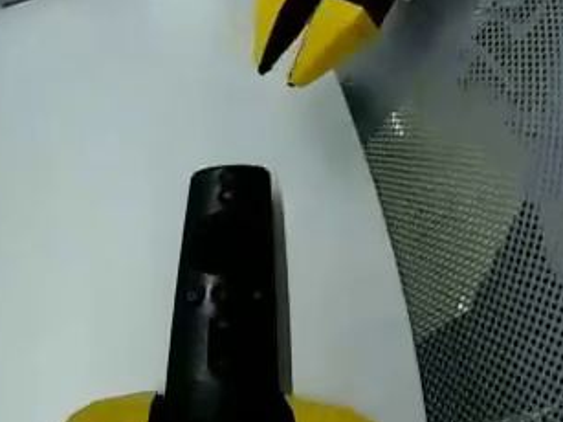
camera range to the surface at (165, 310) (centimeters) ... 14.7
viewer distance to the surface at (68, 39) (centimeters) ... 29.1
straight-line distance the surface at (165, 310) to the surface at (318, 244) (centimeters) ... 7.3
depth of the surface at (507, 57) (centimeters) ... 16.7
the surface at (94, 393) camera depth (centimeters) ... 12.1
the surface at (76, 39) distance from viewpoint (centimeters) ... 29.0
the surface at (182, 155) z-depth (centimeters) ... 20.4
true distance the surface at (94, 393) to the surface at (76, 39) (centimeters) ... 30.5
